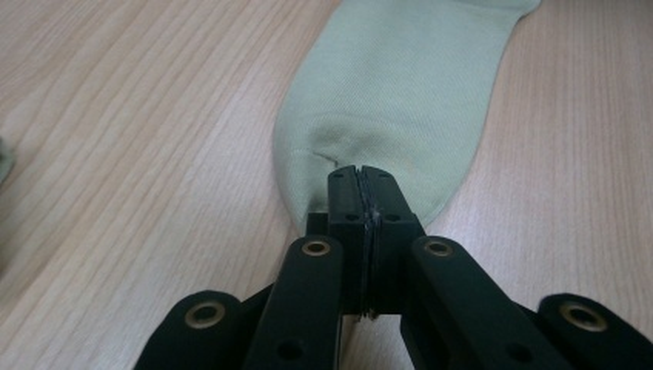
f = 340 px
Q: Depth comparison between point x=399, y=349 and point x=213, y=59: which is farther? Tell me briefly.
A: Farther: point x=213, y=59
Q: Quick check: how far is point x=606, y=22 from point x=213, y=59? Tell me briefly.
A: About 19.3cm, straight-line.
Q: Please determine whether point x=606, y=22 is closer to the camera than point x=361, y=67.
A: No.
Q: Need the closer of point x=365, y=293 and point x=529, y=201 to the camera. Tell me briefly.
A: Point x=365, y=293, I think.
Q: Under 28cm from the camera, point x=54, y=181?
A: Yes.
